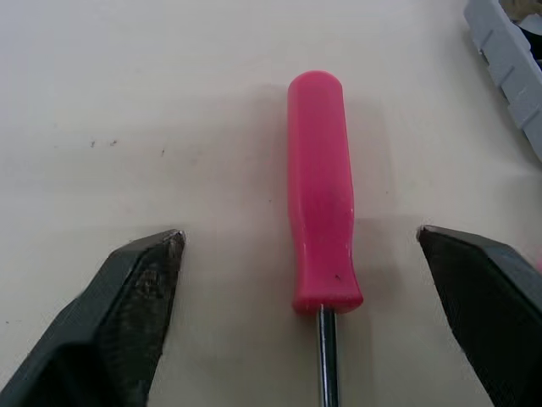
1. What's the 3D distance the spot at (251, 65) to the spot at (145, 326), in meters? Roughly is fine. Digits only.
0.11
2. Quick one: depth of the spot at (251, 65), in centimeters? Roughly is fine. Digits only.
13
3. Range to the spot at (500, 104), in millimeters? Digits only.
135
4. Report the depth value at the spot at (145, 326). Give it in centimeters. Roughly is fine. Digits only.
7
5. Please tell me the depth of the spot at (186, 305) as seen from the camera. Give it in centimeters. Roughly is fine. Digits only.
9
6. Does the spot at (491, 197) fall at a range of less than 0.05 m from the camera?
No.
